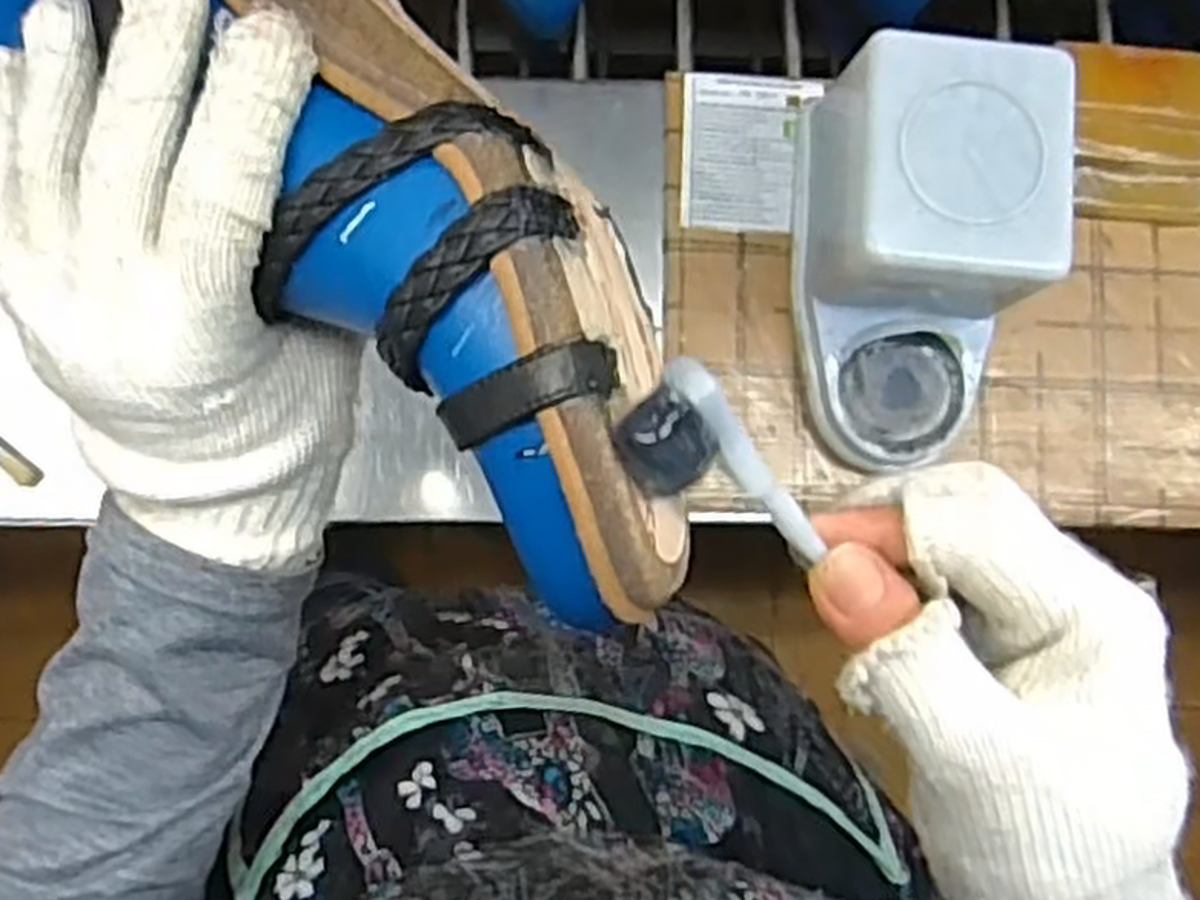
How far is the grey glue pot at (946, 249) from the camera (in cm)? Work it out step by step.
Opposite edges: (905, 30), (905, 473)
Physical size ≈ 21.1 cm
Size in pixels = 473 − 30 = 443 px
Focal length ≈ 1120 px
Depth = focal length × physical size / size in pixels = 1120 × 21.1 / 443 = 53.3 cm
